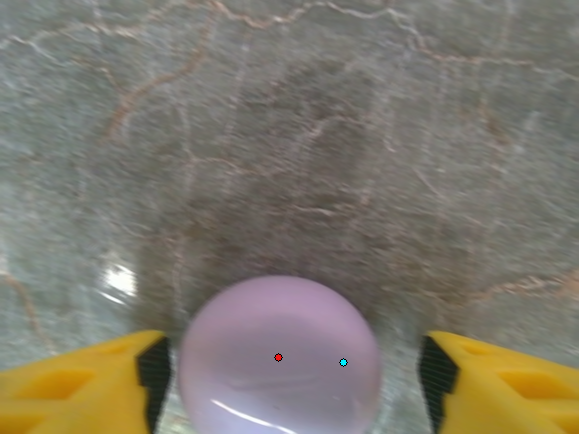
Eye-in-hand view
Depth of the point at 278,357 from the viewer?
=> About 3.0in
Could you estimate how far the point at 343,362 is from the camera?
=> About 3.0in
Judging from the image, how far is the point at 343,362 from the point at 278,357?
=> About 0.6in
